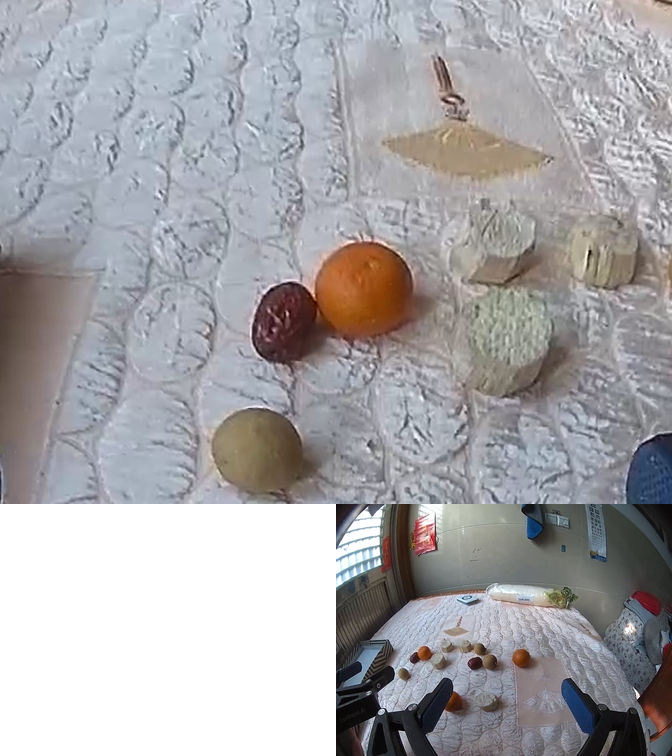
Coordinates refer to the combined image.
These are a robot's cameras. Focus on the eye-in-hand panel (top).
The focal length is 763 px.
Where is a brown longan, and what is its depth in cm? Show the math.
Position in the image: (258, 450)
Endpoints: (212, 461), (301, 443)
Apparent size = sqrt((301 - 212)**2 + (461 - 443)**2) = 91 px
Actual size ~ 2.5 cm
Distance from the camera = focal length * actual size / apparent size = 763 * 2.5 / 91 = 21.0 cm
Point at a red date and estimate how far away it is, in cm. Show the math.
Position in the image: (283, 320)
Endpoints: (284, 282), (284, 362)
Apparent size = 362 - 282 = 80 px
Actual size ~ 2.6 cm
Distance from the camera = focal length * actual size / apparent size = 763 * 2.6 / 80 = 24.8 cm
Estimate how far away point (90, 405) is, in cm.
22.9
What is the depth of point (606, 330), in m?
0.258
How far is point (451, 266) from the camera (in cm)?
28.0
